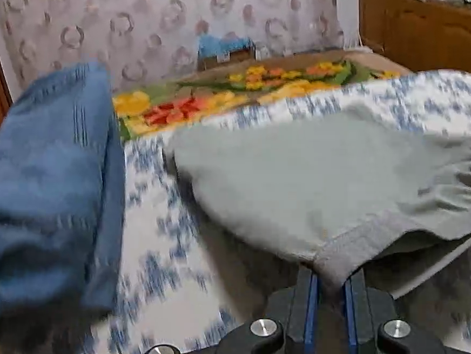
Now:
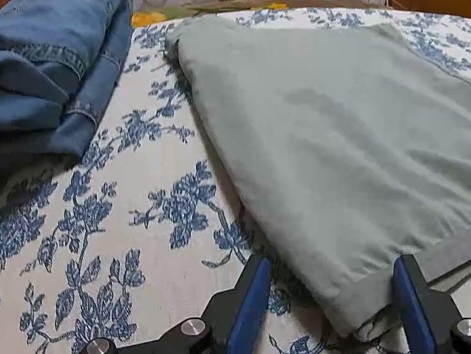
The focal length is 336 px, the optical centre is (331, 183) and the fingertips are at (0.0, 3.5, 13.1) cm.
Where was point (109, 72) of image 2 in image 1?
[115, 215]
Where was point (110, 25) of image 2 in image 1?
[104, 164]
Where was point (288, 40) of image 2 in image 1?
[274, 137]
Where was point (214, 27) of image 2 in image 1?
[203, 135]
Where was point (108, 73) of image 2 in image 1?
[115, 216]
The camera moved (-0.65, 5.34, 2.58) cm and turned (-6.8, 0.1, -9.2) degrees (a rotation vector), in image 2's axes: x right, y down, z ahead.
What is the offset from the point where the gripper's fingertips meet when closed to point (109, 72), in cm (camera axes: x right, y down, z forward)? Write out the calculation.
Match in image 1: (115, 215)
Lens distortion: too large to triangulate
Depth by eye: about 19.8 cm
Right of the camera: about -16.4 cm
Down from the camera: about -8.1 cm
From the fingertips = (right, down, depth) - fingertips = (-16.4, -8.1, 19.8) - (0.0, 3.5, 13.1) = (-16.4, -11.6, 6.7) cm
Between the fingers? no
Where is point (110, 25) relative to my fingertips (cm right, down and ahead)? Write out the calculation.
Match in image 1: (104, 164)
Lens distortion: too large to triangulate
Depth by eye: about 21.5 cm
Right of the camera: about -18.7 cm
Down from the camera: about -13.3 cm
From the fingertips = (right, down, depth) - fingertips = (-18.7, -13.3, 21.5) - (0.0, 3.5, 13.1) = (-18.7, -16.8, 8.4) cm
Between the fingers? no
